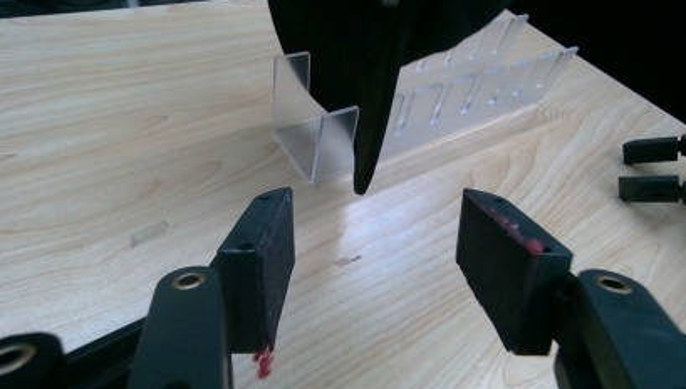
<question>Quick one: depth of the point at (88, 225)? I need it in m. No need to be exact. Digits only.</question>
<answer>0.22</answer>
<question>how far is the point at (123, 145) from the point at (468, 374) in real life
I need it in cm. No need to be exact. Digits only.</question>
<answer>28</answer>
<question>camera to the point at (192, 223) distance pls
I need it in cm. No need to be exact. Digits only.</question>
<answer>23</answer>
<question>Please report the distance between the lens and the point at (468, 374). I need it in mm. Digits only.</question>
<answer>207</answer>
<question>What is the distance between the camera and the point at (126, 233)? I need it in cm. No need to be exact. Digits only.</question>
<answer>22</answer>
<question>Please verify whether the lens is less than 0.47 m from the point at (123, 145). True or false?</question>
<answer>True.</answer>
